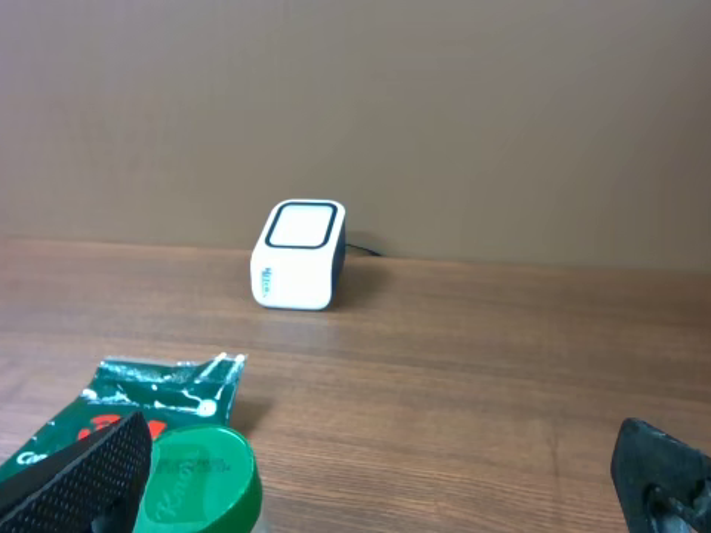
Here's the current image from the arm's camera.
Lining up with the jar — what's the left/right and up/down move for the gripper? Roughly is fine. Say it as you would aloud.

left: sixty-one millimetres; down: sixty-four millimetres

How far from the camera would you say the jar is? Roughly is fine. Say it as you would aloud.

one hundred sixty-two millimetres

